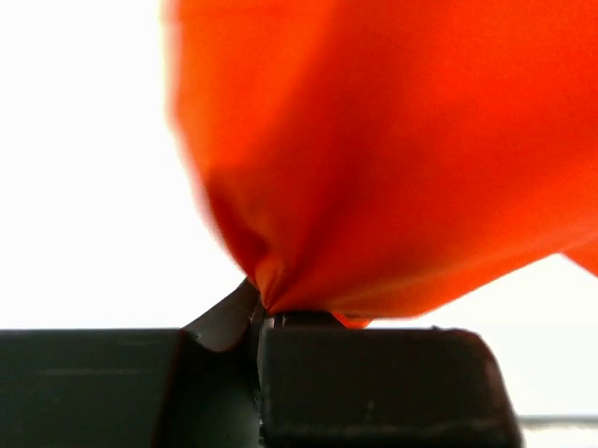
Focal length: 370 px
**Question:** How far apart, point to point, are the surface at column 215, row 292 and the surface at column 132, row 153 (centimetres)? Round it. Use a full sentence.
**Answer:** A straight line from the surface at column 215, row 292 to the surface at column 132, row 153 would be 9 cm long.

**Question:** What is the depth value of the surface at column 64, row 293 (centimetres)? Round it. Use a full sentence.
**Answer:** Relative to the camera, the surface at column 64, row 293 sits at a depth of 21 cm.

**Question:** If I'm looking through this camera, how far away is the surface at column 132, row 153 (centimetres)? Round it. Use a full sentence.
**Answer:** The surface at column 132, row 153 is at a depth of 13 cm.

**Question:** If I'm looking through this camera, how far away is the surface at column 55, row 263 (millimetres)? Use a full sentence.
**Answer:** Along the camera's viewing axis, the surface at column 55, row 263 is 188 mm out.

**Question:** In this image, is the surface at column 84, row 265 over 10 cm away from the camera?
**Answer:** Yep.

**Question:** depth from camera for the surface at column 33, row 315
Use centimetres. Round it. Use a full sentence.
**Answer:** The range from the camera to the surface at column 33, row 315 is 23 cm.

